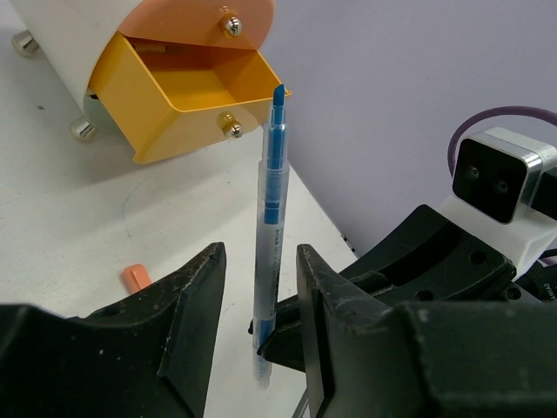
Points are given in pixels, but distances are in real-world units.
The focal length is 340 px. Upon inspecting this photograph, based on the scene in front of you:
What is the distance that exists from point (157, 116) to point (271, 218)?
219mm

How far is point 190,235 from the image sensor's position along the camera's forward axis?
45.3cm

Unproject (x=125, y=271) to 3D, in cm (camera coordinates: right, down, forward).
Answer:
(-15.5, 6.3, 36.1)

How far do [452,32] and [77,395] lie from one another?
2.264 ft

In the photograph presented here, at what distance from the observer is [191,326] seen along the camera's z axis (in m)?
0.088

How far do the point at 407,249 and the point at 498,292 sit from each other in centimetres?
4.6

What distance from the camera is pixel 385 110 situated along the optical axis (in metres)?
0.652

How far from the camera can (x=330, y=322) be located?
69mm

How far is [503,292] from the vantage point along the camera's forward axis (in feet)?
0.541

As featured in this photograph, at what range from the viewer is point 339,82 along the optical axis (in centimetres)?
66.8

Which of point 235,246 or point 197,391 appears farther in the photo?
point 235,246

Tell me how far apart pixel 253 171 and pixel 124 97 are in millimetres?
330

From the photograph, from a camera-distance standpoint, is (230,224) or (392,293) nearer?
(392,293)

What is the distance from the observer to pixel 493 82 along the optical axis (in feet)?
1.839

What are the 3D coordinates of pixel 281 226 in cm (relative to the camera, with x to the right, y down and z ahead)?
(0.3, 0.5, 12.0)

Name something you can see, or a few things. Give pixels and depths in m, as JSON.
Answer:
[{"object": "blue pen", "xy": [270, 218], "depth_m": 0.116}, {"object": "peach drawer", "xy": [196, 17], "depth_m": 0.313}]

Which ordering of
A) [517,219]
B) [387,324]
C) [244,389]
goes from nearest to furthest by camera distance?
[387,324] < [517,219] < [244,389]

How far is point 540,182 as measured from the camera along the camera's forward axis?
0.557ft
